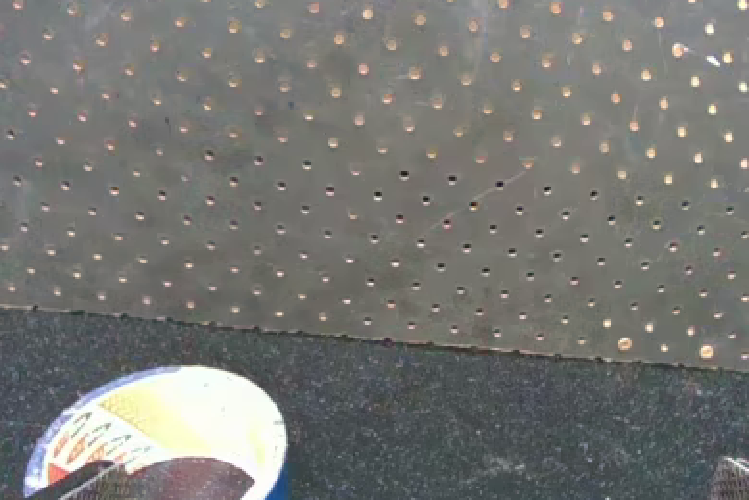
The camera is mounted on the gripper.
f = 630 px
**Question:** Which way should the wrist camera pan, left or right, to push the tape roll at (171,416) out of the image soonest?
**Answer:** right

**Question:** If the photo were rotated 360 degrees, which side would the pegboard at (611,143) end up on, right or left?
**Answer:** right

**Question:** Could the gripper sweep through the whole left half of the photo and hit the part of the pegboard at (611,143)?
**Answer:** no

